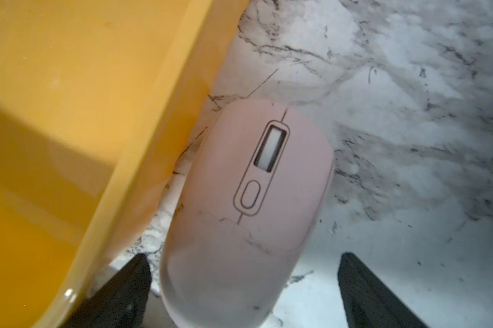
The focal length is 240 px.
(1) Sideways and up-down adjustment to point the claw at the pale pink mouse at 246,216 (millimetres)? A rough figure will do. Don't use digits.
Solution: Left one millimetre; up twenty-four millimetres.
